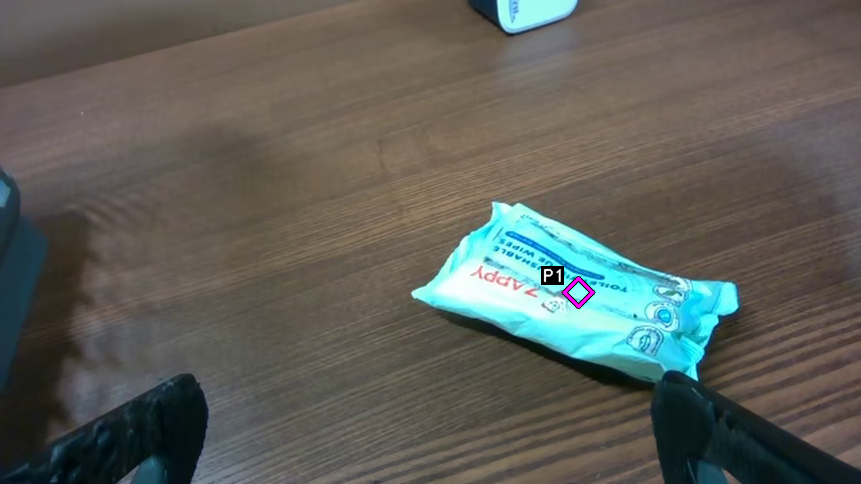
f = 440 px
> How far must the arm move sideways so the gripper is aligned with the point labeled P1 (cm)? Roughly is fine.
right by 6
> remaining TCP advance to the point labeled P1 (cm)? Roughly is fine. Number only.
9
